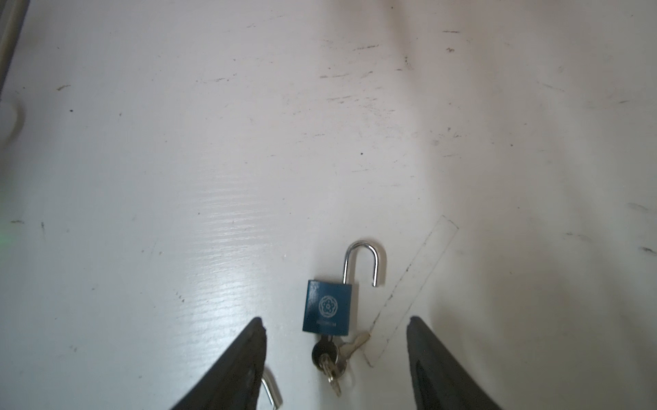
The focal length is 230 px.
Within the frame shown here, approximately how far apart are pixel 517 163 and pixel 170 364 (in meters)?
0.24

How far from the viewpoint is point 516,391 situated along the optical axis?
0.12 meters

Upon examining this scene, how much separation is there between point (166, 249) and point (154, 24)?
18.4 cm

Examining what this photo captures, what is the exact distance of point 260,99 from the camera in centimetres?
17.2

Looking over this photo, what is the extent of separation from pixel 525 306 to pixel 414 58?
17.3 centimetres

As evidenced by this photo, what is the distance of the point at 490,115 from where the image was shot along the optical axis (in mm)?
163

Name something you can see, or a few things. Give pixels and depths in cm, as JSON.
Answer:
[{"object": "blue padlock", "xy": [329, 306], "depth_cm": 12.4}, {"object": "white table", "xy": [178, 142], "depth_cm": 16.4}, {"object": "key", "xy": [324, 352], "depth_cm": 12.3}]

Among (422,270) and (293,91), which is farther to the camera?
(293,91)

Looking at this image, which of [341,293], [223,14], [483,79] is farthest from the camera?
[223,14]

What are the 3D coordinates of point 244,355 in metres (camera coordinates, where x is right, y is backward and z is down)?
(-0.032, -0.080, 0.051)

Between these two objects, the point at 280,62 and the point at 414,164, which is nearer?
the point at 414,164

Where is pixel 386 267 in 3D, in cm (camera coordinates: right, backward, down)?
(2.9, -13.8, 3.8)

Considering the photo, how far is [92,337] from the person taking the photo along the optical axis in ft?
0.43

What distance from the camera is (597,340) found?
12.5 cm

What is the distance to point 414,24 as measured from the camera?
0.19 metres

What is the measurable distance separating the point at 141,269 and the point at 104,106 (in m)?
0.12

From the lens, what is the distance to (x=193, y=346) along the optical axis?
5.10 inches

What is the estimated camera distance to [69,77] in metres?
0.18
